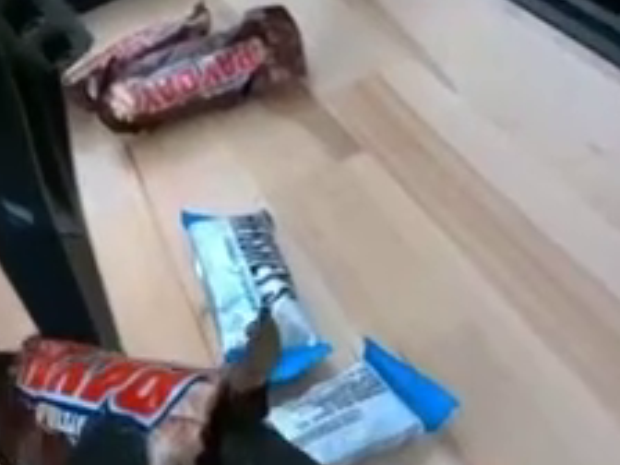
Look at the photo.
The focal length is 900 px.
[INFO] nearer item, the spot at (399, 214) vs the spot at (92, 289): spot at (92, 289)
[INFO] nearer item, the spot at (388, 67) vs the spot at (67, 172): spot at (67, 172)
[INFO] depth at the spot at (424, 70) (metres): 0.40
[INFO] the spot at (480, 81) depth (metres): 0.39
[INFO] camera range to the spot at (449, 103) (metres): 0.38
